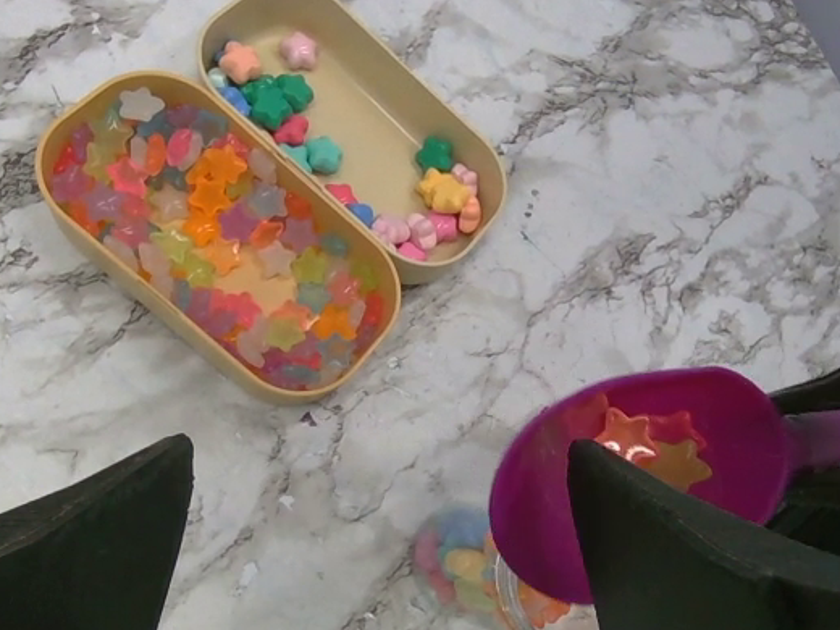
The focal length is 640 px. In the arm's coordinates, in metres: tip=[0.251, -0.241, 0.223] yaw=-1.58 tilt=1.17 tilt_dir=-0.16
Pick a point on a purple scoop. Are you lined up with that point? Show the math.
Purple scoop: at (755, 446)
Going straight down, the gripper lands at: (264, 505)
Offset right in the picture: about 0.129 m
Offset up in the picture: about 0.009 m
Picture right, in the arm's axes = (cos(yaw), sin(yaw)) = (cos(-1.58), sin(-1.58)) = (-0.009, -1.000)
Picture up, in the arm's axes = (-sin(yaw), cos(yaw)) = (1.000, -0.009)
Move = offset right * picture right + offset up * picture up = 0.129 * (-0.009, -1.000) + 0.009 * (1.000, -0.009) = (0.008, -0.129) m
Target = tip + move = (0.251, -0.241) + (0.008, -0.129) = (0.259, -0.370) m
Length of the move = sqrt(0.008^2 + (-0.129)^2) = 0.129 m
Lined up (within 0.02 m)? 0.129 >= 0.02, so no
